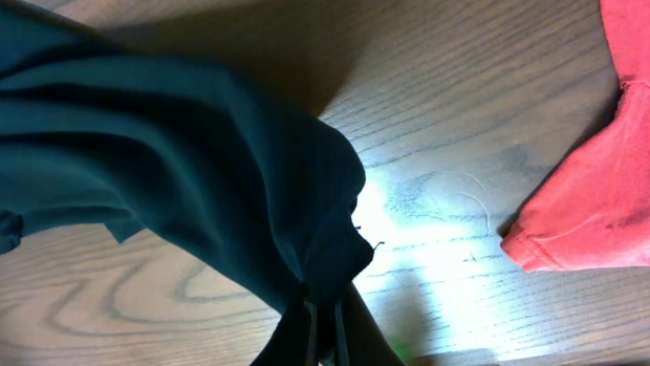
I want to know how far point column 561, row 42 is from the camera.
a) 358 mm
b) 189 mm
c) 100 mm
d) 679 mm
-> b
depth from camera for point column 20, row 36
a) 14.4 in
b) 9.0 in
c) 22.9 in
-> b
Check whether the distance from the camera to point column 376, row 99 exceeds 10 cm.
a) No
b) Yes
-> b
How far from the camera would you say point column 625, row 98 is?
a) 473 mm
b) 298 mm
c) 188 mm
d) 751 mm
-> c
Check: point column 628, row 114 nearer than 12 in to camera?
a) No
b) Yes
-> b
